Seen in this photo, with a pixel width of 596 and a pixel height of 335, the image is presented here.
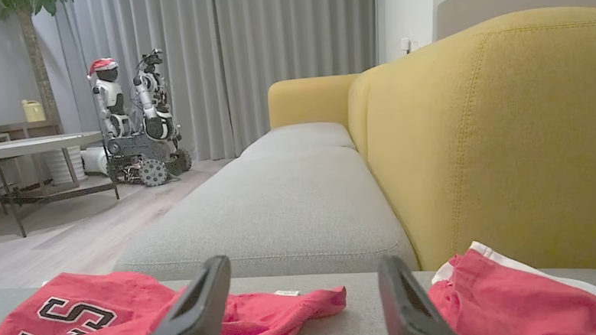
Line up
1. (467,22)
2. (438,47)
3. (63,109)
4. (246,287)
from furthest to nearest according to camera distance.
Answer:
(63,109) → (467,22) → (438,47) → (246,287)

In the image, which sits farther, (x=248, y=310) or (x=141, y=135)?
(x=141, y=135)

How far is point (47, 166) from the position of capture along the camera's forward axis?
3165 millimetres

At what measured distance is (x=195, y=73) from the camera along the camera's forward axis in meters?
3.700

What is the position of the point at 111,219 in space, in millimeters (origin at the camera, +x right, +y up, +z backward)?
(-1035, -291, -2076)

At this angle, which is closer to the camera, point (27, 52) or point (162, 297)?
point (162, 297)

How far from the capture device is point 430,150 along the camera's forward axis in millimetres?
615

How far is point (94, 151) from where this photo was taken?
3350mm

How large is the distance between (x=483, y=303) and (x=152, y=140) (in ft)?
9.823

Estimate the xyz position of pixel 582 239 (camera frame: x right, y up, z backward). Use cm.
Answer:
(40.5, -10.0, -51.9)

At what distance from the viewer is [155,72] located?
293.6 cm

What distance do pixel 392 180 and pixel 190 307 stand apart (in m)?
0.909

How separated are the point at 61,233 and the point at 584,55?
215.9 centimetres

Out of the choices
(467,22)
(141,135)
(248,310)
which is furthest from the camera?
(141,135)

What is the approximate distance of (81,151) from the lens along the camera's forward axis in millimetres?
3388

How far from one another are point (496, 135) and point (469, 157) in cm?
4.3

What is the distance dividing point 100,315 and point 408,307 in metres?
0.340

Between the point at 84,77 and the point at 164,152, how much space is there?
57.46 inches

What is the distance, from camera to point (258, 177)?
1084mm

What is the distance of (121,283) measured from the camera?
0.383 m

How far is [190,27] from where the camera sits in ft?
11.960

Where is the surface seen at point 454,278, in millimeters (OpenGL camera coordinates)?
(120, -84, -278)

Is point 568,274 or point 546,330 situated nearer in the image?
point 546,330
